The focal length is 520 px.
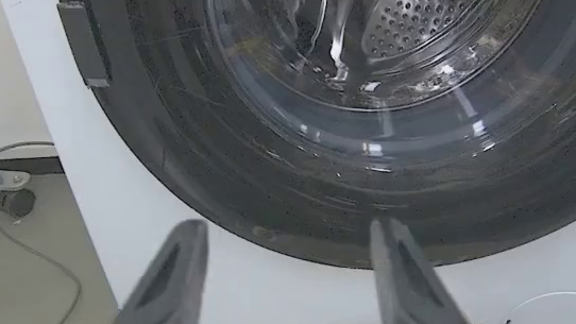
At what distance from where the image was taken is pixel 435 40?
456 millimetres

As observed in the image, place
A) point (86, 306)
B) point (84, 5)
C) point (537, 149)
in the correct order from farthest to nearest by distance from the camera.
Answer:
point (86, 306), point (537, 149), point (84, 5)

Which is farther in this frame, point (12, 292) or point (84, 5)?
point (12, 292)

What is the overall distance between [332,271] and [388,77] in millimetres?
209

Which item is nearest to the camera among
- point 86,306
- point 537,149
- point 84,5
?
point 84,5

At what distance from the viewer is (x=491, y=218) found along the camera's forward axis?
45.5 centimetres

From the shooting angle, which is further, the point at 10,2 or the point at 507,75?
the point at 507,75

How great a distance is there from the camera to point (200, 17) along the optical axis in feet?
1.350

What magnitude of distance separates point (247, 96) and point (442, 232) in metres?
0.212

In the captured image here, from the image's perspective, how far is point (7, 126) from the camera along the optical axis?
42.35 inches

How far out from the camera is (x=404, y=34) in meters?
0.454

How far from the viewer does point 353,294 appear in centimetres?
56.3

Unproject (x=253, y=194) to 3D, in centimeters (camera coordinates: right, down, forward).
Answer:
(-3.1, 3.0, 45.8)

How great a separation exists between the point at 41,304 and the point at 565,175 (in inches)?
30.32

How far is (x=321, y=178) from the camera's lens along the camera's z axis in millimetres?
462

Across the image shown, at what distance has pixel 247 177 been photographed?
45.2cm

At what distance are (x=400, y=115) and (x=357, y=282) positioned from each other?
0.613 ft

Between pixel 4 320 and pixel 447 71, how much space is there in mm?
748

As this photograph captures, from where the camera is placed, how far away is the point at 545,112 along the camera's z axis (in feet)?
1.411

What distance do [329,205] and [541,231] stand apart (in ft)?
0.626

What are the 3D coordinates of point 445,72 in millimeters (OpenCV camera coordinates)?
(140, -79, 468)

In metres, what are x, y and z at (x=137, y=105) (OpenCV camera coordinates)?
(-0.118, -0.043, 0.411)

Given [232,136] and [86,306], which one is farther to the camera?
[86,306]
